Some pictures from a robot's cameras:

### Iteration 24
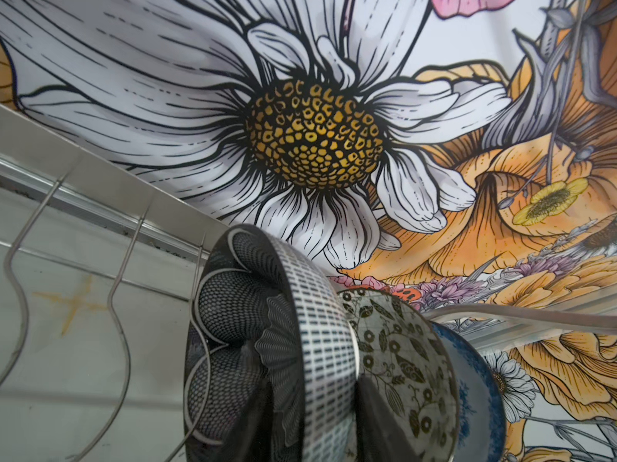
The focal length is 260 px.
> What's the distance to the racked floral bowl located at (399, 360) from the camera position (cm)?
18.5 centimetres
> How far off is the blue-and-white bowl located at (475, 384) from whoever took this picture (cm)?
19.2 centimetres
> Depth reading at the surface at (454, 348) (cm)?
20.7 centimetres
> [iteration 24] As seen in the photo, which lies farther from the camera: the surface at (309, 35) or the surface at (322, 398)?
the surface at (309, 35)

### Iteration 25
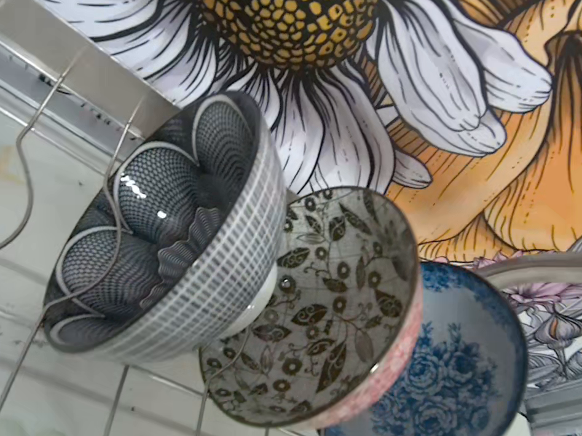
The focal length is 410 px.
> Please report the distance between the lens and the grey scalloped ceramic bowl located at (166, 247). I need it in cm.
20.7 centimetres
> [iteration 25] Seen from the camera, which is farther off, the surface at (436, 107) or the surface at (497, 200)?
the surface at (497, 200)
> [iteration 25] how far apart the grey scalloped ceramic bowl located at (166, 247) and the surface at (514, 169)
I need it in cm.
25.0 centimetres
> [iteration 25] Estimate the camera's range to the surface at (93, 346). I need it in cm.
11.8 centimetres
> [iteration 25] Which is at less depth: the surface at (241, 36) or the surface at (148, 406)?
the surface at (148, 406)
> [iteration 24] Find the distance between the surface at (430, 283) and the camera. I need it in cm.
37.0 centimetres
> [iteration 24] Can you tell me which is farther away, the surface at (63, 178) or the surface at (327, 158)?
the surface at (327, 158)
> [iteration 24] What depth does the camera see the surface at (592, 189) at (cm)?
25.6 centimetres
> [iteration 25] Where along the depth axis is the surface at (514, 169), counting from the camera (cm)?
31.4 centimetres
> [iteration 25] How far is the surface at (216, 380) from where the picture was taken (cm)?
18.9 centimetres
